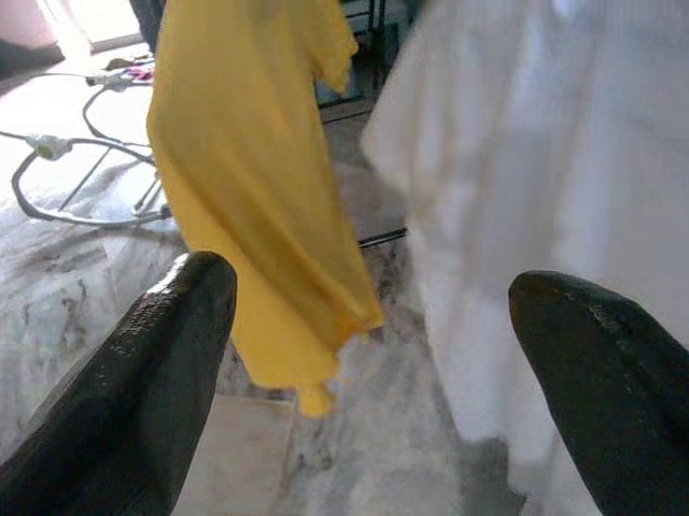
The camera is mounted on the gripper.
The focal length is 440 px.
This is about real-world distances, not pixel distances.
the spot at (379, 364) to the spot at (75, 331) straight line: 0.699m
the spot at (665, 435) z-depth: 0.059m
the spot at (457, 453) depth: 0.723m
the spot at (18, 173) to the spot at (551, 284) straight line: 1.434m
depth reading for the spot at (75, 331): 0.995m
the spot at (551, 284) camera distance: 0.089m
